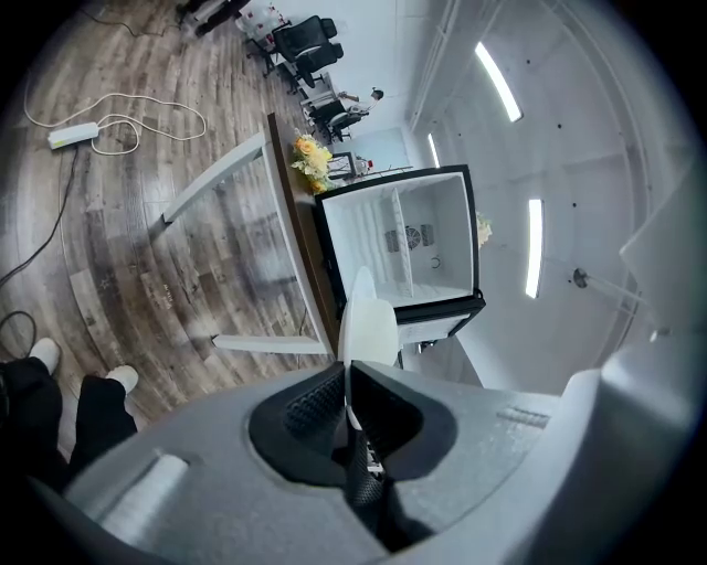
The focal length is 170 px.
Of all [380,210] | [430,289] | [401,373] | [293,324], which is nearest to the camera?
[401,373]

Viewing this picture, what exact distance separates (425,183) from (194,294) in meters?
1.134

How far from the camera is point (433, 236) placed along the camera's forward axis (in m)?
0.630

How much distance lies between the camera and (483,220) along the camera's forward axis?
1.519 feet

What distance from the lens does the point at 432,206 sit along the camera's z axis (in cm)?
59.3

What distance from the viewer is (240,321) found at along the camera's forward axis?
95.7 centimetres

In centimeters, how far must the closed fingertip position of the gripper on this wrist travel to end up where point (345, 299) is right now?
44.4

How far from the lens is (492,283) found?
3.105 m

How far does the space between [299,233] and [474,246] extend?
1.654 ft

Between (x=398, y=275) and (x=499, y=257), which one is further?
(x=499, y=257)

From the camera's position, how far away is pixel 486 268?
3338 millimetres

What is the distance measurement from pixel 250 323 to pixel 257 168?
4.489ft

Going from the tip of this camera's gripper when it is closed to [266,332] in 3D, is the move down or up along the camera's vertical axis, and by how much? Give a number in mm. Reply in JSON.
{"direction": "down", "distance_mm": 339}

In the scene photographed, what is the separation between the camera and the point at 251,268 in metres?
1.120

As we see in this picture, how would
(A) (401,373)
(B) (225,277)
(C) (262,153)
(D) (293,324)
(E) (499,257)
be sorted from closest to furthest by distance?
(A) (401,373) < (C) (262,153) < (B) (225,277) < (D) (293,324) < (E) (499,257)

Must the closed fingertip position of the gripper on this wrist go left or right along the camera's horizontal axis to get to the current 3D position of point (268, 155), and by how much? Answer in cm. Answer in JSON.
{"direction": "left", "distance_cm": 23.2}

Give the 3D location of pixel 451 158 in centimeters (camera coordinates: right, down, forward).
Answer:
(261.7, -320.8, 336.3)

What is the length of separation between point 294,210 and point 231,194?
1.004 m

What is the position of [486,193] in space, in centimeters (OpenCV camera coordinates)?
(315.1, -204.1, 296.8)

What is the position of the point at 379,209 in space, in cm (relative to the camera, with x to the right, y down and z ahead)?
(11.6, -29.1, 63.3)

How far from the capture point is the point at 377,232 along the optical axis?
0.665m

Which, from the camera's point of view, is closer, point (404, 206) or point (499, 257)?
point (404, 206)

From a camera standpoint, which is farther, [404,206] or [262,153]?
[404,206]

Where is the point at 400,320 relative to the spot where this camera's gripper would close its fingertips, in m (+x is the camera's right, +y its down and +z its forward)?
(0.148, 0.069, 0.392)

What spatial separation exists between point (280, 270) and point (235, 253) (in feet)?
1.601

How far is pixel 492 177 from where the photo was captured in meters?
2.601

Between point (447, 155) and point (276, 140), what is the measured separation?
16.434 feet
